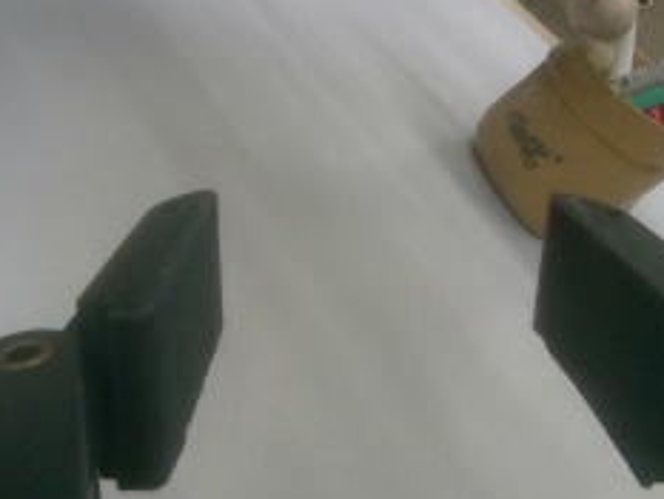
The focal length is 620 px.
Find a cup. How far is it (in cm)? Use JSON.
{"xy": [565, 141], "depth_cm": 27.1}
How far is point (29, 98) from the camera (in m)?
0.216
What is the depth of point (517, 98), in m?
0.297
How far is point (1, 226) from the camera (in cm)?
17.7
